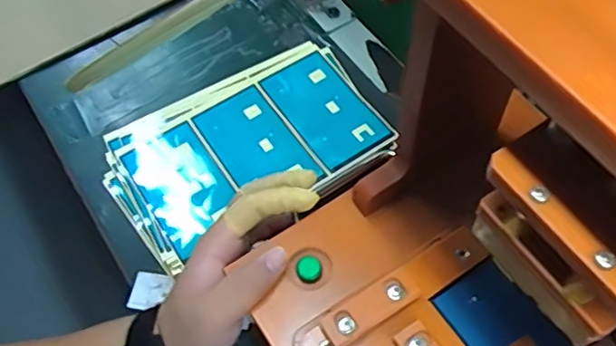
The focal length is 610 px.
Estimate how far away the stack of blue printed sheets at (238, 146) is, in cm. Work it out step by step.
Edge pixels: (124, 213), (355, 85)
Actual size ≈ 24.8 cm
Size in the image = √((355 - 124)² + (213 - 85)²) = 264 px
Distance from the camera = focal length × actual size / size in the image = 610 × 24.8 / 264 = 57.3 cm
